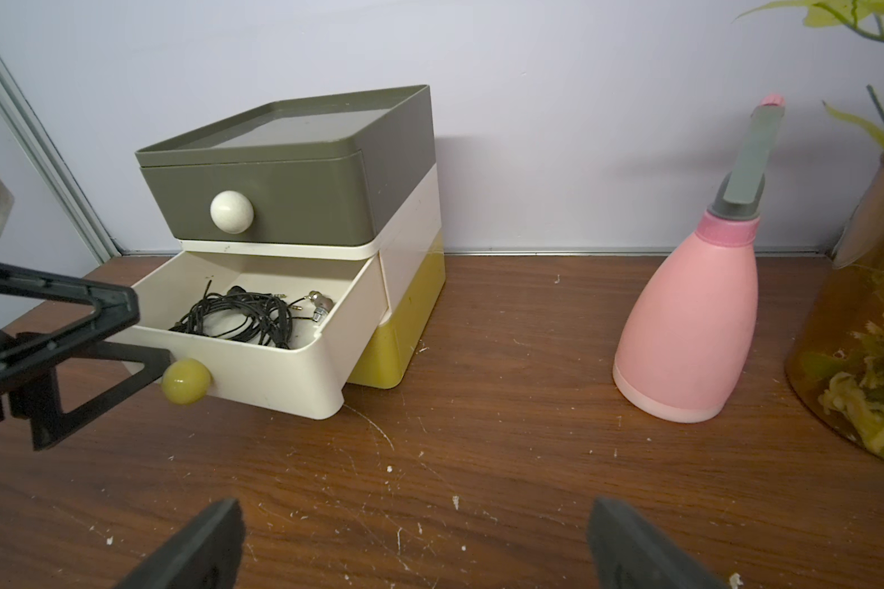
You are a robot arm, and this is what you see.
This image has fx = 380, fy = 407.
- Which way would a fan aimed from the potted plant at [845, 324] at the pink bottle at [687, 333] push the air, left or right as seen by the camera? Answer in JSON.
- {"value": "left"}
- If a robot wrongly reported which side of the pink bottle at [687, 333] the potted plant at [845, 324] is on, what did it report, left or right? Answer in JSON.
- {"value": "left"}
